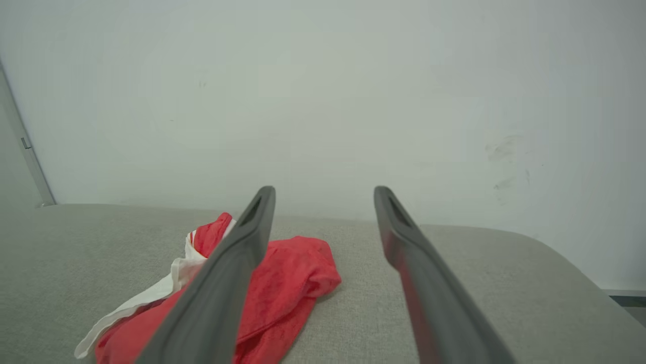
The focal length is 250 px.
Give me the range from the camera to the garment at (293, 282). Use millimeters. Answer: 257 millimeters or so.
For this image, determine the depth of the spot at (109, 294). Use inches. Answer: Around 11.3 inches.
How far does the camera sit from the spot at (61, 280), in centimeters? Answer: I'd say 30.5 centimeters.
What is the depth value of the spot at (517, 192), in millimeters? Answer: 604 millimeters or so.
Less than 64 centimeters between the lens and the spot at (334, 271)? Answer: yes
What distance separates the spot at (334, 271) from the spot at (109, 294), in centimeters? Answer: 27.5 centimeters or so.
